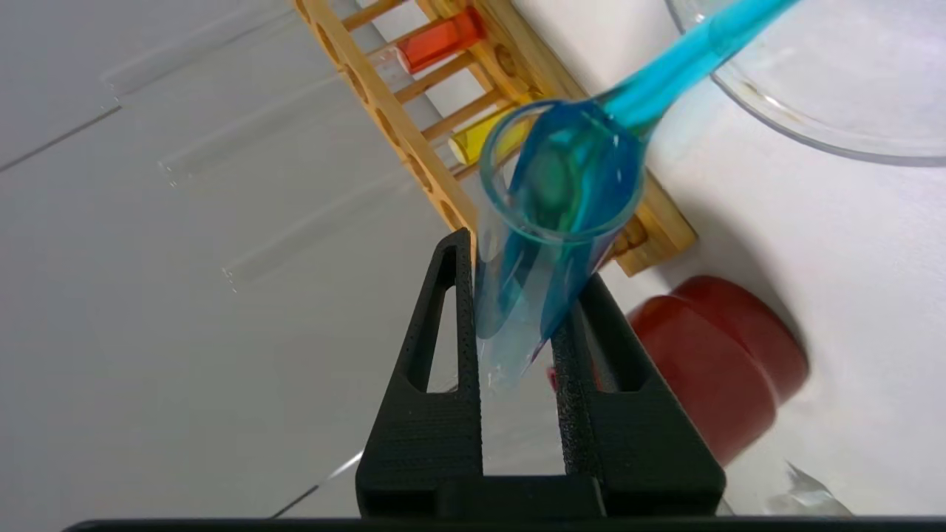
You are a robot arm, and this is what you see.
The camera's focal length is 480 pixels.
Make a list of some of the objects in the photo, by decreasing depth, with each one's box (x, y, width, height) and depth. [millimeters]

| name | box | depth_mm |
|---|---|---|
| red container | [397, 7, 89, 67] | 251 |
| wooden test tube rack | [295, 0, 400, 276] | 251 |
| test tube | [448, 92, 93, 73] | 235 |
| red container | [628, 276, 180, 190] | 197 |
| clear glass dish | [667, 0, 279, 166] | 123 |

